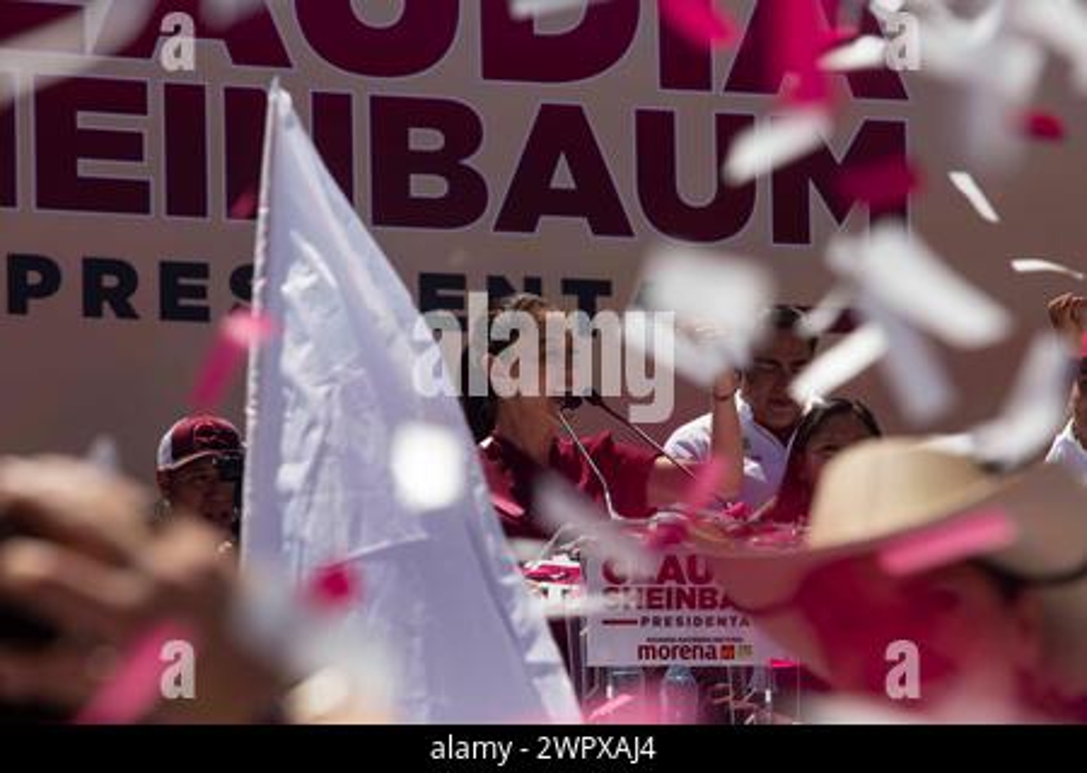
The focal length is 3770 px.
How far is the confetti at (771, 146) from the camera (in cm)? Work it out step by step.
Opposite edges: (723, 166), (830, 116)
True size ≈ 28.4 cm
Size in pixels = √((830 − 723)² + (166 − 116)²) = 118 px
Distance = focal length × true size / size in pixels = 3770 × 28.4 / 118 = 907.4 cm
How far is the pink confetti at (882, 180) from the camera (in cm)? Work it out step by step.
Opposite edges: (838, 191), (917, 171)
True size ≈ 19.5 cm
Size in pixels = √((917 − 838)² + (191 − 171)²) = 81 px
Distance = focal length × true size / size in pixels = 3770 × 19.5 / 81 = 907.6 cm
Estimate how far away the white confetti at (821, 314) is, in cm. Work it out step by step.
Opposite edges: (801, 334), (850, 293)
True size ≈ 14.1 cm
Size in pixels = √((850 − 801)² + (334 − 293)²) = 64 px
Distance = focal length × true size / size in pixels = 3770 × 14.1 / 64 = 830.6 cm
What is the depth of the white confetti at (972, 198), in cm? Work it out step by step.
Opposite edges: (953, 170), (996, 223)
True size ≈ 16.8 cm
Size in pixels = √((996 − 953)² + (223 − 170)²) = 68 px
Distance = focal length × true size / size in pixels = 3770 × 16.8 / 68 = 931.4 cm
